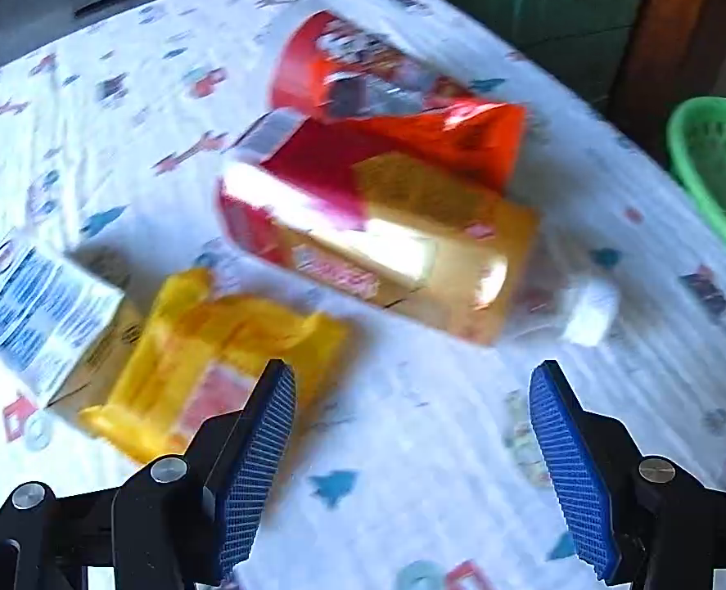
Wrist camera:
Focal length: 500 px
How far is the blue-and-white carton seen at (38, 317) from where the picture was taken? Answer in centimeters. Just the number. 20.7
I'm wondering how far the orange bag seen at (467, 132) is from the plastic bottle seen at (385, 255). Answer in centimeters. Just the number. 7.0
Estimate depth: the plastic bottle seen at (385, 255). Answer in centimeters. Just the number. 19.9
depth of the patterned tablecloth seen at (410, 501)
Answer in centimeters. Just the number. 19.8
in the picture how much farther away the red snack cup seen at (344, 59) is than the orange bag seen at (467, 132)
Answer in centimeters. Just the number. 3.5
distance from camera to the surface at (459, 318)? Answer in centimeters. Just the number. 20.5
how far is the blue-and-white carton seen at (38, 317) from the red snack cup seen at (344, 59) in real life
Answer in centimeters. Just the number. 20.6
